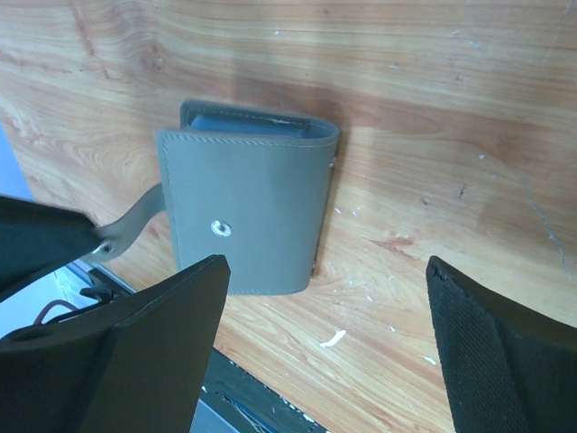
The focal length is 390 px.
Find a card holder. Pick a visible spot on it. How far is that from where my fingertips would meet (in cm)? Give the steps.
Where the fingertips would meet: at (322, 265), depth ~ 14.9 cm
Card holder: at (244, 157), depth ~ 16.9 cm
Ahead = object depth - fingertip depth = 16.9 - 14.9 = 2.0 cm
Right of the fingertips ~ -3.5 cm
Down from the fingertips ~ -4.4 cm
Straight-line distance = sqrt(ahead**2 + right**2 + down**2) = sqrt(2.0**2 + (-3.5)**2 + (-4.4)**2) = 6.0 cm
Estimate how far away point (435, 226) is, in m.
0.175
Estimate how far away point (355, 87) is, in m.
0.170
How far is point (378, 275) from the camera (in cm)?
20.9
